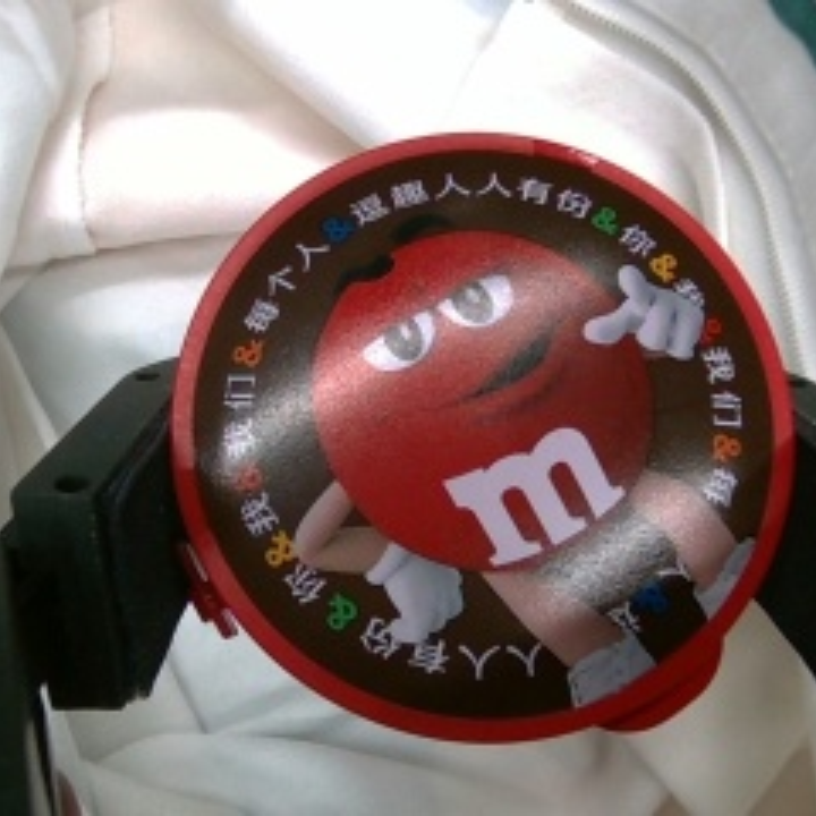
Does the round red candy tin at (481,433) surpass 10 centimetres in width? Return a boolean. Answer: False
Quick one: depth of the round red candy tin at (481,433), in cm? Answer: 8 centimetres.
